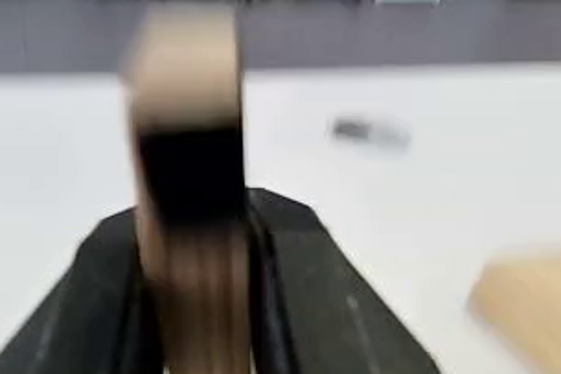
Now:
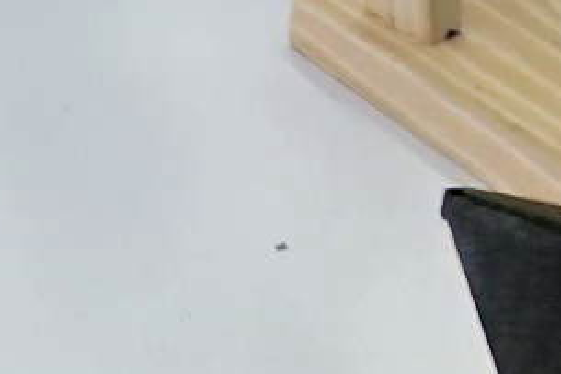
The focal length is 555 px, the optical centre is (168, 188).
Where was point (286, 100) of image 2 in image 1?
out of view
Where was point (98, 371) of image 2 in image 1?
out of view
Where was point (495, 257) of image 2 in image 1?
on the gripper
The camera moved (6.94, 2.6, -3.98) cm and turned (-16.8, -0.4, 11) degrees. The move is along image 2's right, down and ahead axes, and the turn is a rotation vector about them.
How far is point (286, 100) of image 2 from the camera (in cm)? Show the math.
Same point in image 1: out of view, so can't triangulate
Depth ≈ 26.0 cm
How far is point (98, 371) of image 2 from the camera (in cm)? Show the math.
Same point in image 1: out of view, so can't triangulate
Depth ≈ 17.9 cm
